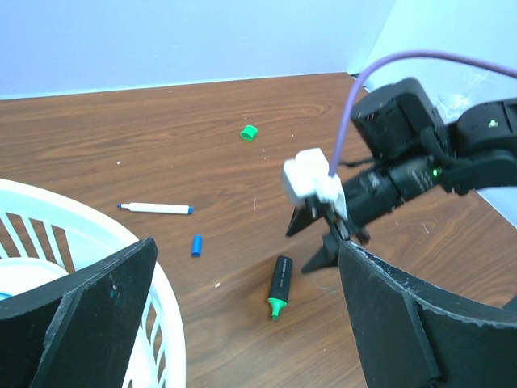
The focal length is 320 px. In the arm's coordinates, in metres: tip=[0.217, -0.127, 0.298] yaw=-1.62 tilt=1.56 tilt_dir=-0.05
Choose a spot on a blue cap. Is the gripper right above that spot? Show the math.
Blue cap: at (198, 240)
Where the gripper would land: (201, 379)
Error right in the image ≈ -0.027 m
Error up in the image ≈ 0.178 m
Image right, in the arm's axes = (cos(yaw), sin(yaw)) = (cos(-1.62), sin(-1.62)) = (-0.049, -0.999)
Image up, in the arm's axes = (-sin(yaw), cos(yaw)) = (0.999, -0.049)
Move = error right * image right + error up * image up = -0.027 * (-0.049, -0.999) + 0.178 * (0.999, -0.049) = (0.179, 0.018) m
New position = tip + move = (0.217, -0.127) + (0.179, 0.018) = (0.396, -0.109) m
Length of the move = sqrt(0.179^2 + 0.018^2) = 0.180 m
Lined up (within 0.02 m)? 0.180 >= 0.02, so no
